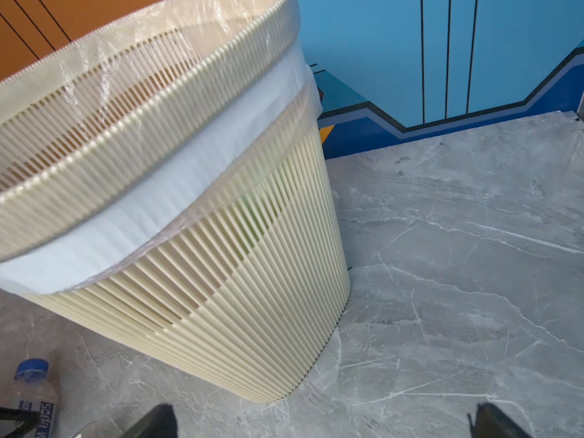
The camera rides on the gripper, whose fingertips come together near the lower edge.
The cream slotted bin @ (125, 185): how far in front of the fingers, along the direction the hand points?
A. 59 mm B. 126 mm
A
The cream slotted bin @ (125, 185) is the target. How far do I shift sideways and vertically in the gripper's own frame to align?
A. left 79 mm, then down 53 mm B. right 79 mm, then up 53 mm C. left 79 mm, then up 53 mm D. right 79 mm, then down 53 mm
C
